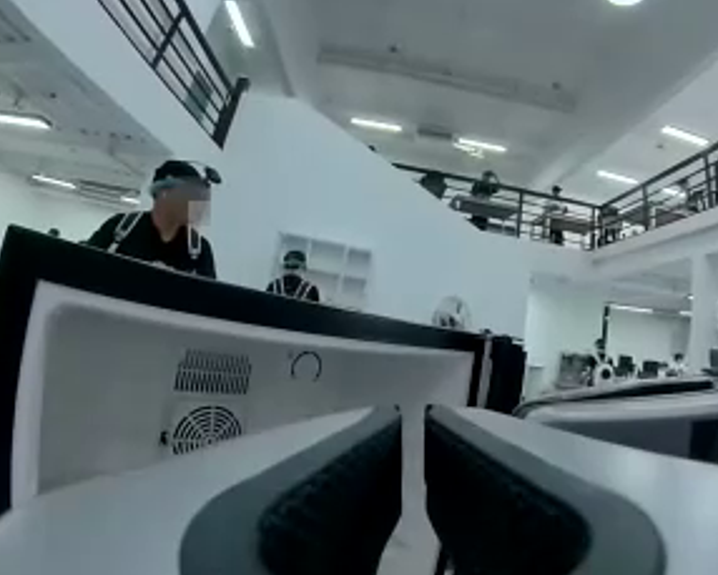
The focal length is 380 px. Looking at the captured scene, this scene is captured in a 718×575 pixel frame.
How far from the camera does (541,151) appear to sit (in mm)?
5890

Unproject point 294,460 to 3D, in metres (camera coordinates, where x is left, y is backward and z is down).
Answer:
(0.014, -0.081, 0.038)

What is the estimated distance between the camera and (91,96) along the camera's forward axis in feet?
8.28

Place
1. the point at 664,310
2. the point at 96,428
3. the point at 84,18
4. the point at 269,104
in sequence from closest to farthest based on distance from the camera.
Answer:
the point at 96,428 → the point at 84,18 → the point at 269,104 → the point at 664,310

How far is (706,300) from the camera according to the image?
116.78 inches

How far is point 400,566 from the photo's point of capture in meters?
0.41

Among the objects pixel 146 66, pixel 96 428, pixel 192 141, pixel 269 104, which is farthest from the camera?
pixel 269 104

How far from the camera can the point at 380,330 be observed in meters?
0.32

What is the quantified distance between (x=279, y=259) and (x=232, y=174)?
1.14 metres

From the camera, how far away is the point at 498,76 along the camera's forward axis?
15.354ft

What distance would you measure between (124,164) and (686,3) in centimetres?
674.0

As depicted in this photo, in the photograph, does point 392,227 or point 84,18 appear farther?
point 392,227

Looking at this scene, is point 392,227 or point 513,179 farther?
point 513,179

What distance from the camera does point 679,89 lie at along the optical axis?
350.7 cm

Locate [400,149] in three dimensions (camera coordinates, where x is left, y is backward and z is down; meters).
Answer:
(-0.685, -6.139, -2.356)

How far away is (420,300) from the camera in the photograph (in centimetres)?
404.1

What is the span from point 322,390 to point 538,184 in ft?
21.31

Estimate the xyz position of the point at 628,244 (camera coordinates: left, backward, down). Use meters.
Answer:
(-3.540, -4.236, -0.458)

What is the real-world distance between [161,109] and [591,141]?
609.9cm

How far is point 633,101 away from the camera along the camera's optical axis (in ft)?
13.82

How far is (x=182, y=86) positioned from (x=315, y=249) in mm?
2202

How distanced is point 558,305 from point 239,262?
15.471ft

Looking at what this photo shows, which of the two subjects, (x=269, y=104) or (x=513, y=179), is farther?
(x=513, y=179)
